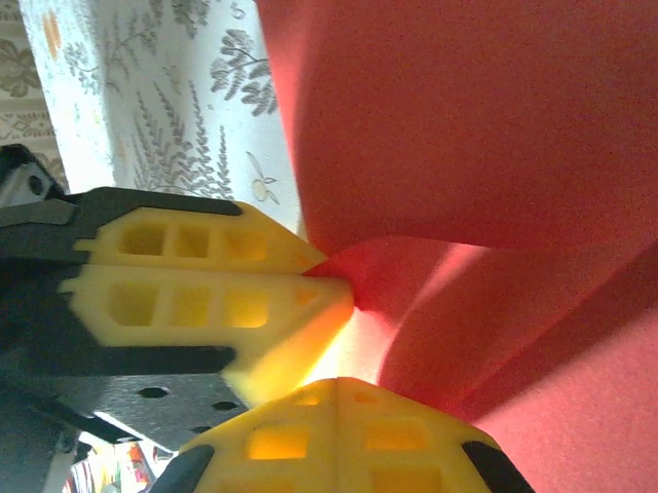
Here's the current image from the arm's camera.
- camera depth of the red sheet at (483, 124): 71 mm
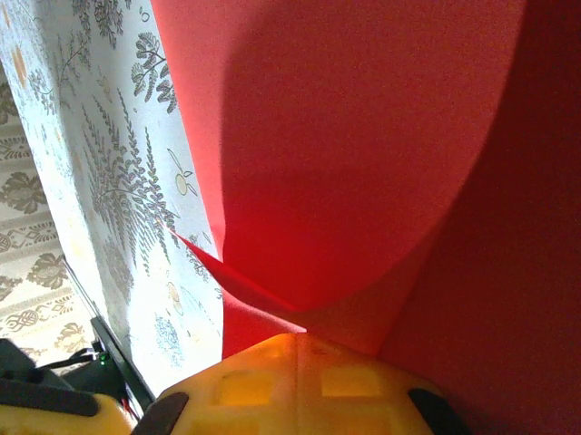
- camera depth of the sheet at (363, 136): 61 mm
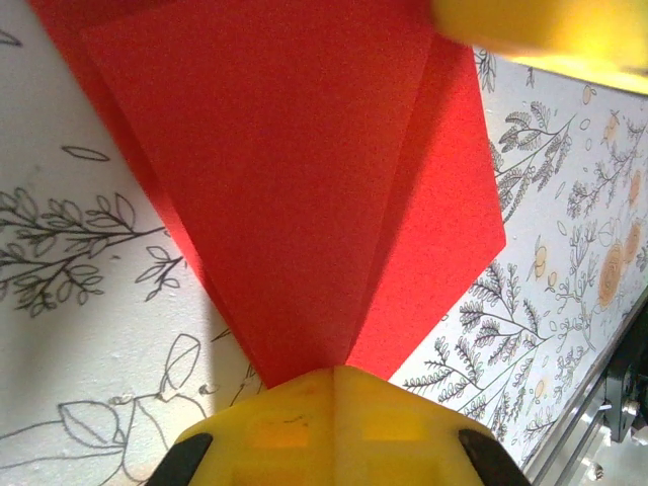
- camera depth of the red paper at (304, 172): 79 mm
